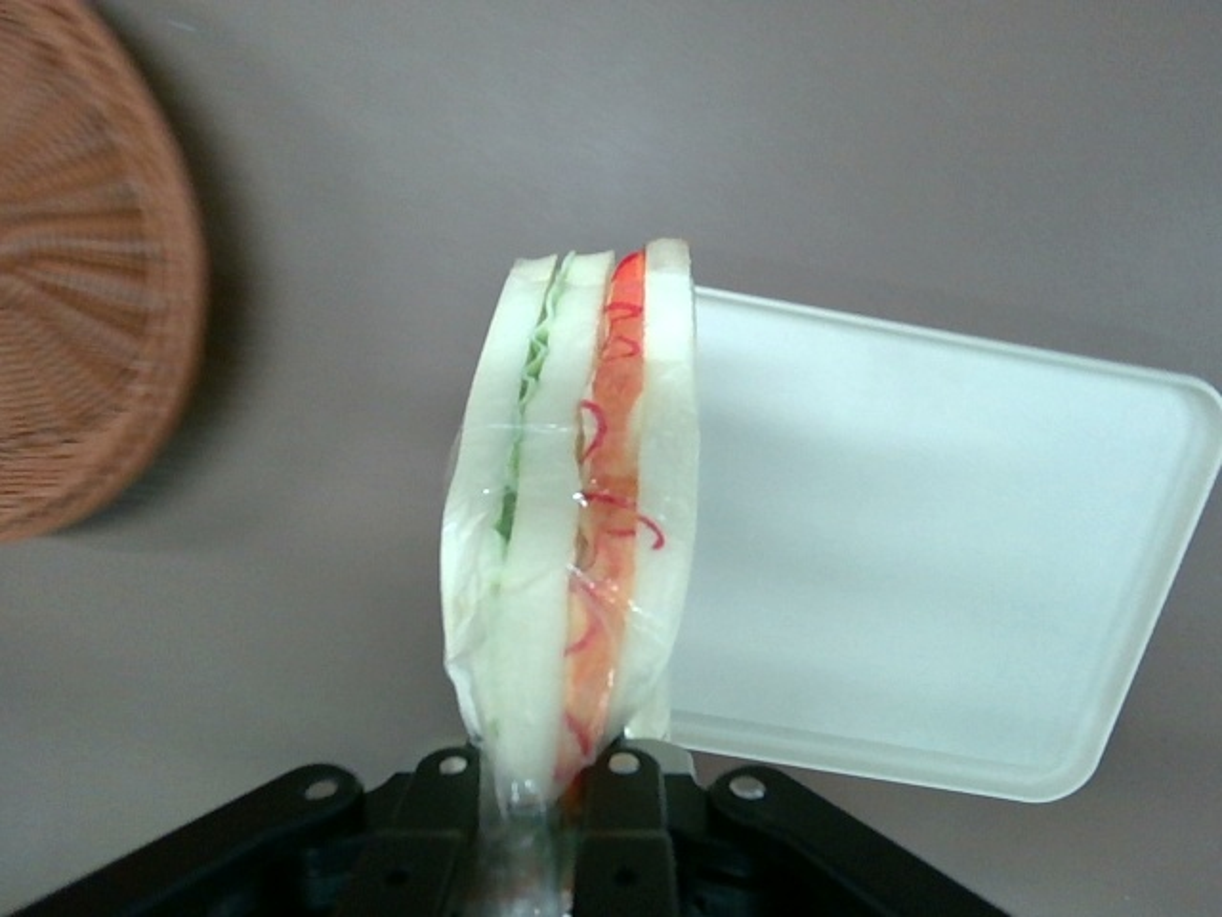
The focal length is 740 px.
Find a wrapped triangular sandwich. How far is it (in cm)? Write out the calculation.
Pixel: (575, 518)
Edge pixels: (443, 528), (695, 528)
Span in pixels = 695 − 443 = 252 px
True span ≈ 4.7 cm
Distance = focal length × true span ÷ span in pixels = 740 × 4.7 ÷ 252 = 13.8 cm
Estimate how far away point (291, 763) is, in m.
0.463
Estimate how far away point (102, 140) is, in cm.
35.3
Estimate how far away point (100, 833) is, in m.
0.479
